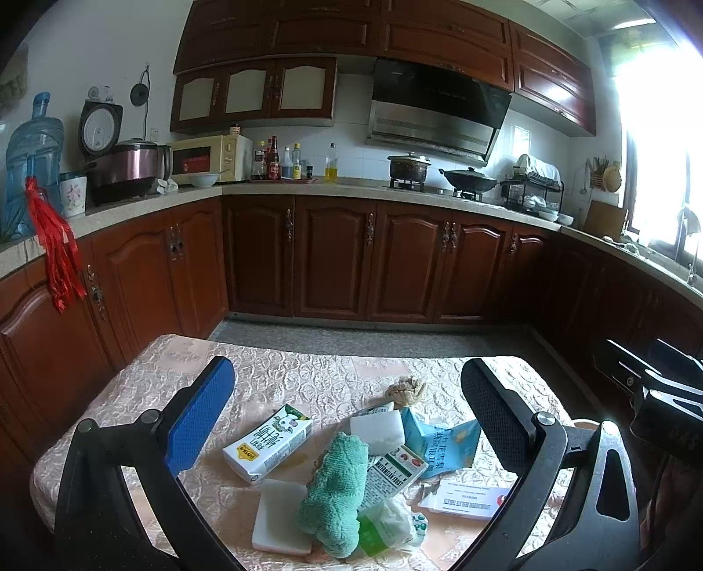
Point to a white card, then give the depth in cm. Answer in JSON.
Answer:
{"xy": [465, 499], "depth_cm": 21.9}

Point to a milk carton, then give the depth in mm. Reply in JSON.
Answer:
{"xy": [267, 443], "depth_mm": 275}

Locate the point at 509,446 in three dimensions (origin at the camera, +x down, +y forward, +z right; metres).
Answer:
(0.051, 0.064, 0.052)

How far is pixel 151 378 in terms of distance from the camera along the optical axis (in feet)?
1.196

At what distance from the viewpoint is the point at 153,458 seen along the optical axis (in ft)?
0.151

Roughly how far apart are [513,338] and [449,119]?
1567mm

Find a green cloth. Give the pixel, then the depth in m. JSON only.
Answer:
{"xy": [340, 487], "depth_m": 0.197}

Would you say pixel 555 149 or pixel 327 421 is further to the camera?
pixel 555 149

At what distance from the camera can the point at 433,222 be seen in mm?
1324

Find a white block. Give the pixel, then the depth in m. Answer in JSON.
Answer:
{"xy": [377, 432], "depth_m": 0.271}

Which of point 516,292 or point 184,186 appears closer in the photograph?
point 184,186

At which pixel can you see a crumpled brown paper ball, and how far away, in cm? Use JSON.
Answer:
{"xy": [407, 389], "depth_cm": 39.0}

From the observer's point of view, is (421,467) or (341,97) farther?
(341,97)

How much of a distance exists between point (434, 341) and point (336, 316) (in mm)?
601

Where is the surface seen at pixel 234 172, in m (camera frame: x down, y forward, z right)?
(-0.664, 1.360, -0.645)

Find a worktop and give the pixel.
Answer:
[351,186]

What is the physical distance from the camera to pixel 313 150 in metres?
1.654

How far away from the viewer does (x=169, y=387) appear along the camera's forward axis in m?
0.363

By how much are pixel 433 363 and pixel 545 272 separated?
1500 mm

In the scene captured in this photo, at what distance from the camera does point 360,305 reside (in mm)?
1497

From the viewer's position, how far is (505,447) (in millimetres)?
66

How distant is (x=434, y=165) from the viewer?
1716 millimetres

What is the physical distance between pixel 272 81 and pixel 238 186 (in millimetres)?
749
